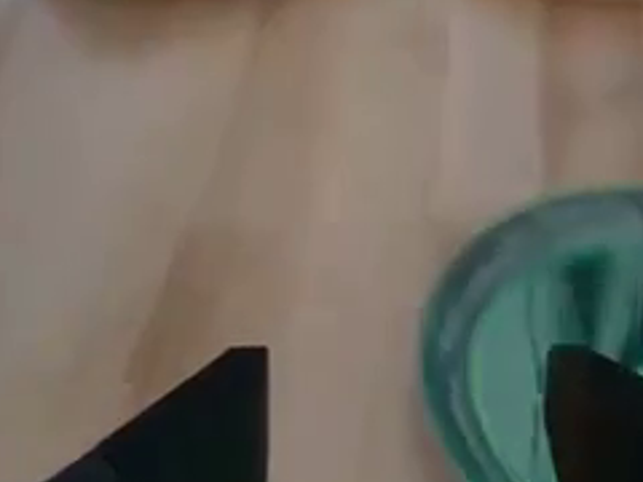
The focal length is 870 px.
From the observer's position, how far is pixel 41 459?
0.901 ft

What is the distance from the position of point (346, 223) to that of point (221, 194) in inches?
2.14

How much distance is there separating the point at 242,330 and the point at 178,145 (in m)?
0.11

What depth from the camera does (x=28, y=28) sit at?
445mm

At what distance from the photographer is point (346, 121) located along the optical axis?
15.22 inches

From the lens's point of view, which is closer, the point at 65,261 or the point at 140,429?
the point at 140,429

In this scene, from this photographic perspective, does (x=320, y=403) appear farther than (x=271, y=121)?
No

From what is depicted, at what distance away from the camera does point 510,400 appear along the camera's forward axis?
0.28 metres

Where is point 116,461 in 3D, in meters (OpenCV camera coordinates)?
(-0.017, 0.018, 0.073)

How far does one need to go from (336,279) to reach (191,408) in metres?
0.24

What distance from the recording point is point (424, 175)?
0.36 metres

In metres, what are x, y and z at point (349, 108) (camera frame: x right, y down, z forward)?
(0.013, -0.060, 0.393)

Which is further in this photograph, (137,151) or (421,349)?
(137,151)

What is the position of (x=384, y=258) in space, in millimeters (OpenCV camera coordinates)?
(24, 7, 329)

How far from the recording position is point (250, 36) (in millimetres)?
436

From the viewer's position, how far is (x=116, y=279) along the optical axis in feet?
1.07

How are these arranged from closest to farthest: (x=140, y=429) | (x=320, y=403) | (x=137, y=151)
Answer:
1. (x=140, y=429)
2. (x=320, y=403)
3. (x=137, y=151)

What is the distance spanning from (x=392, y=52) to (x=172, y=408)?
358mm

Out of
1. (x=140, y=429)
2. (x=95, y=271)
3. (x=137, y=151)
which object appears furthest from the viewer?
(x=137, y=151)

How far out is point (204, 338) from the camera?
0.30m

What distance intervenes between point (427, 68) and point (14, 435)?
246 mm

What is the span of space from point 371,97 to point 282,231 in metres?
0.09

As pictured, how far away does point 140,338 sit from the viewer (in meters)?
0.31
